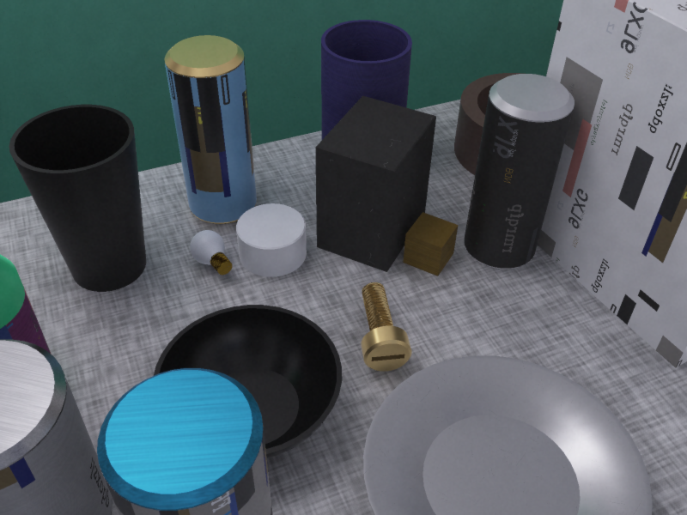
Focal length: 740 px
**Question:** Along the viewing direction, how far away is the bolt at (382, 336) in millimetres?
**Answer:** 451

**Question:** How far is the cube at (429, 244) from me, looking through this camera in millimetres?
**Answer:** 516

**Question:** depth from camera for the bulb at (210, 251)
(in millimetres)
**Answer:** 520

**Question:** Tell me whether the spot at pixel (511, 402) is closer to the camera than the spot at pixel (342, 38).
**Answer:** Yes.

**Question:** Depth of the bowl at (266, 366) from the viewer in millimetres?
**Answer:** 464

